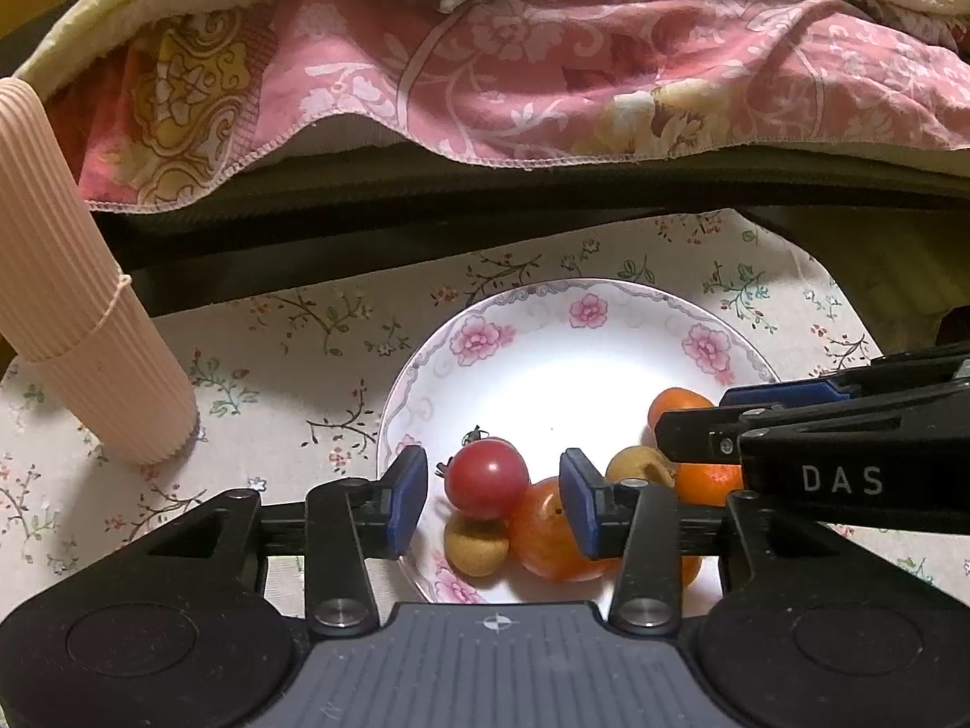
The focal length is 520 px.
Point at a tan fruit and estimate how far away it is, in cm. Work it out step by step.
Location: (474, 542)
Edge pixels: (443, 542), (509, 554)
Apparent size = √((509 − 443)² + (554 − 542)²) = 67 px
True size ≈ 2.4 cm
Depth = focal length × true size ÷ apparent size = 520 × 2.4 ÷ 67 = 18.6 cm
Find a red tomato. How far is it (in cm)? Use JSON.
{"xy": [488, 477], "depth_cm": 16.7}
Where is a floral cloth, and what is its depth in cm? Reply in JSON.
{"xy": [277, 344], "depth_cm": 26.6}
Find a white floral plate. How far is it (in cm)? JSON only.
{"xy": [588, 358], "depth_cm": 25.1}
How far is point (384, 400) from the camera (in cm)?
24.8
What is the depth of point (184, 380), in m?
0.221
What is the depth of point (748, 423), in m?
0.133
